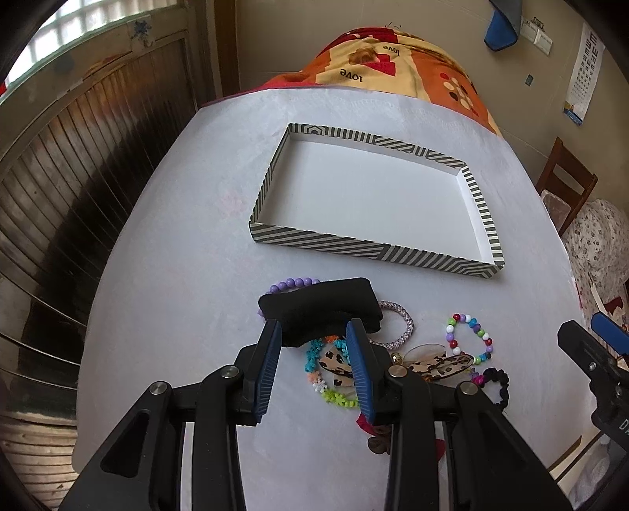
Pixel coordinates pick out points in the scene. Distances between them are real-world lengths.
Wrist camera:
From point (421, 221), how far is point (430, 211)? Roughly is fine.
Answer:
~32 mm
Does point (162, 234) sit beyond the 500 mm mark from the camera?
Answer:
No
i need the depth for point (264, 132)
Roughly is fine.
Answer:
Maybe 381 mm.
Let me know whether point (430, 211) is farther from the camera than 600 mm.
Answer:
No
